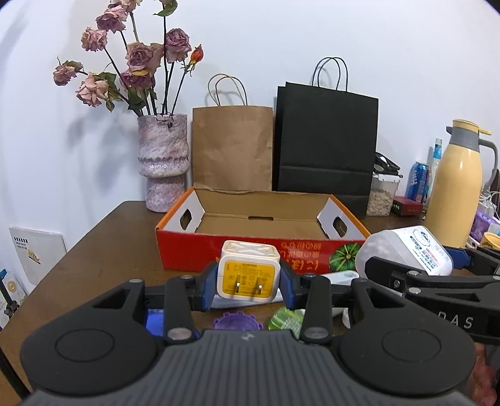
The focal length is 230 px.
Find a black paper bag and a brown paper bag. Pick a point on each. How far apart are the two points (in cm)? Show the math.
Black paper bag: pixel (325, 130), depth ≈ 51.5 cm
Brown paper bag: pixel (231, 137), depth ≈ 55.7 cm
Gap across the image ≈ 22.5 cm
Depth gap = 55.7 − 51.5 = 4.2 cm
Total distance = √(gap across the image² + depth gap²) = √(22.5² + 4.2²) = 22.9 cm
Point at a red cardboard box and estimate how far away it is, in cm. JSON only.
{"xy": [313, 231], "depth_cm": 50.3}
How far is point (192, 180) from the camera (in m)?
0.646
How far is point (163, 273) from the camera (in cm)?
33.8
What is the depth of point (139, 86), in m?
0.395
